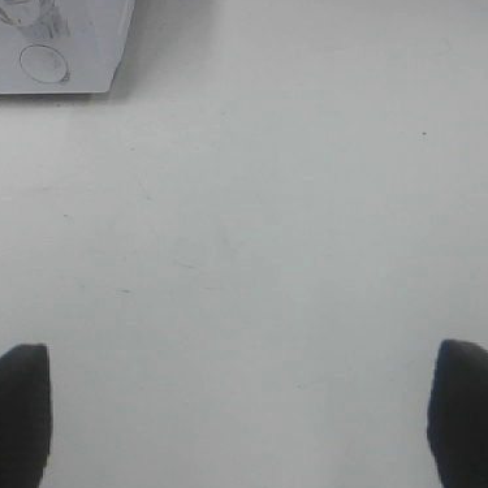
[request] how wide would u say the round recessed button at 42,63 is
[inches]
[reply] ~1.4in
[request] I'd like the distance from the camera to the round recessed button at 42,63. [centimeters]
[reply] ~50.1cm
